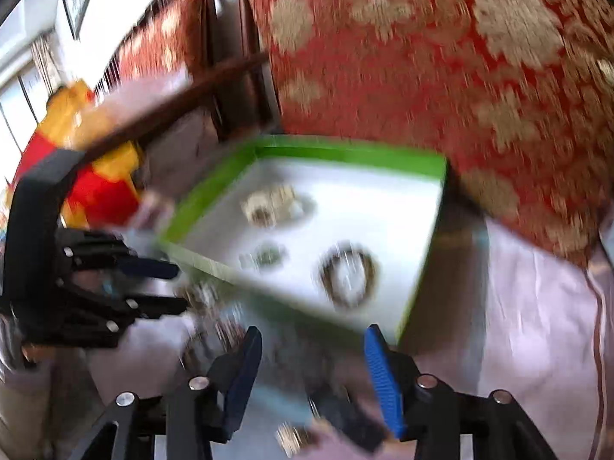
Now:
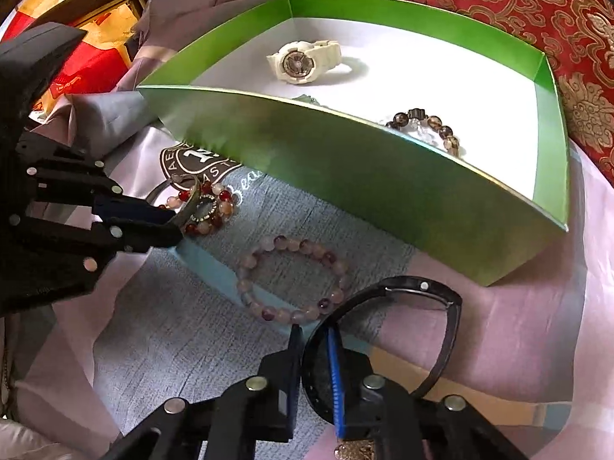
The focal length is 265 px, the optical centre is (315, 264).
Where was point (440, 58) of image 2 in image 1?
[369, 186]
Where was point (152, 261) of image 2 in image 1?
[179, 366]
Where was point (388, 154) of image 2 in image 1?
[300, 313]
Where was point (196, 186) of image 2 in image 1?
[203, 317]
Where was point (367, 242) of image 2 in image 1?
[310, 351]
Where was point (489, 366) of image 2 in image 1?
hidden
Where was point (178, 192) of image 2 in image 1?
[191, 319]
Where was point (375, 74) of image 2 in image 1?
[320, 212]
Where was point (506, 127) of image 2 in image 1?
[420, 238]
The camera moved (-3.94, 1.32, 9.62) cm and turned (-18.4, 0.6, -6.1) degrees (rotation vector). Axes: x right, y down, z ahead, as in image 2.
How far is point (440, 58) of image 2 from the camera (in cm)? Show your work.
In image 1: (369, 186)
Lens distortion: too large to triangulate
Depth by eye ≈ 17.3 cm
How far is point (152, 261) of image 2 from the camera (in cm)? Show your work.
In image 1: (179, 366)
Lens distortion: too large to triangulate
Depth by eye ≈ 15.6 cm
